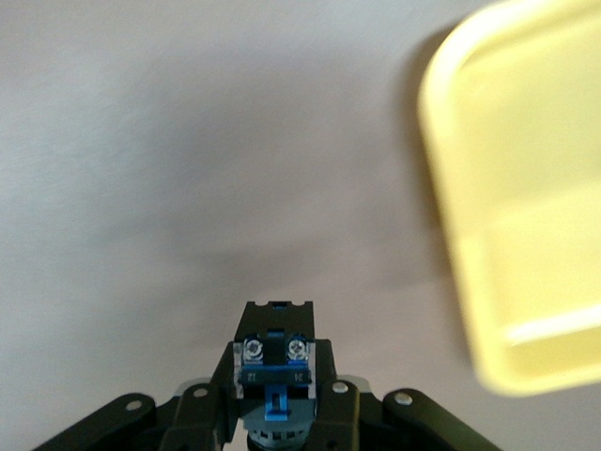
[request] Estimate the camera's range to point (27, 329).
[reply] around 0.292 m
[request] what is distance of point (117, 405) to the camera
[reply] around 0.107 m
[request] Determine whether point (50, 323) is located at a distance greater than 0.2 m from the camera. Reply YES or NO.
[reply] YES
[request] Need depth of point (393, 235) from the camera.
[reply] around 0.245 m
